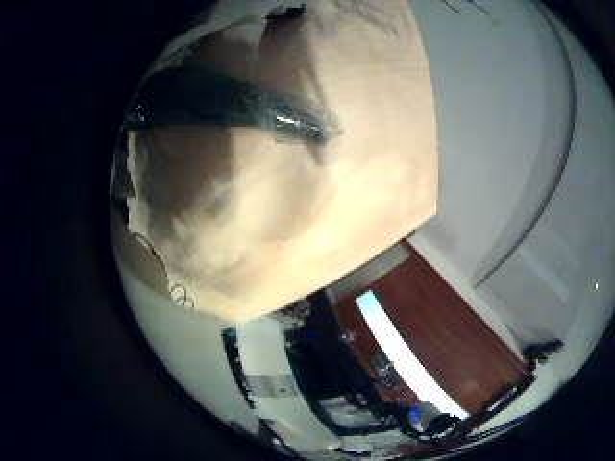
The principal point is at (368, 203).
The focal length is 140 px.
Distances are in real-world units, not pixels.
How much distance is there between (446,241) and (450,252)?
0.123 metres

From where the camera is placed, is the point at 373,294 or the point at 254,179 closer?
the point at 254,179

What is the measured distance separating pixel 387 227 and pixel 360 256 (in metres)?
0.042

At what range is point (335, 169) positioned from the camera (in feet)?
0.285

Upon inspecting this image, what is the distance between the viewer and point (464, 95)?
0.382 m

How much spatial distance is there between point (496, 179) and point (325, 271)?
658mm

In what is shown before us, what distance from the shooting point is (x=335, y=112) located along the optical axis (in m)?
0.069

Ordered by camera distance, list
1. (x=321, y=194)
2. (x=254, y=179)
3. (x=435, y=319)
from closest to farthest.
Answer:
(x=254, y=179) → (x=321, y=194) → (x=435, y=319)

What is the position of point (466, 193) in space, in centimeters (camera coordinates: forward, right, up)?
(64.4, 49.1, 5.1)

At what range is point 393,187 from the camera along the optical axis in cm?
11.7

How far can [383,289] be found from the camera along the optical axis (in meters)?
1.271

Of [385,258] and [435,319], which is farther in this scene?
[385,258]

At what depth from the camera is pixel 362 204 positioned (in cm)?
11.1

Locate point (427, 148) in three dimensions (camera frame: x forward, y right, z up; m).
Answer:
(0.114, 0.050, 0.047)

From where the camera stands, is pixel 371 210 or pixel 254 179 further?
pixel 371 210

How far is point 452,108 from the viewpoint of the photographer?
46.3cm

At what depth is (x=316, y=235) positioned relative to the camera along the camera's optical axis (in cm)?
10.5

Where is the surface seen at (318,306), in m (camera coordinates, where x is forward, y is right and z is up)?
(0.574, -0.244, -0.494)

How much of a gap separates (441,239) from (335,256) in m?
1.174

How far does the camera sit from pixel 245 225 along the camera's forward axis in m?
0.073

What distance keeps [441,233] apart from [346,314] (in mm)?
1153

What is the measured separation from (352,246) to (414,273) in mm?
1400

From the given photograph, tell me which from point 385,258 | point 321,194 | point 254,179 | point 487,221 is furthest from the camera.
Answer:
point 385,258
